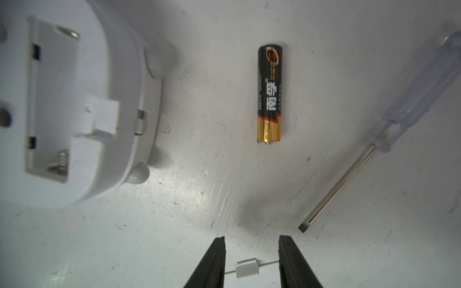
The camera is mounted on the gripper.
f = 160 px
Would the claim 'the screwdriver near column 373, row 149 sits to the left of the battery near column 269, row 95 from the camera's view' be accurate?
A. no
B. yes
A. no
If we keep only the pixel columns to the left of the small white clip near column 245, row 270's center, is the screwdriver near column 373, row 149's center kept?
A. no
B. yes
A. no
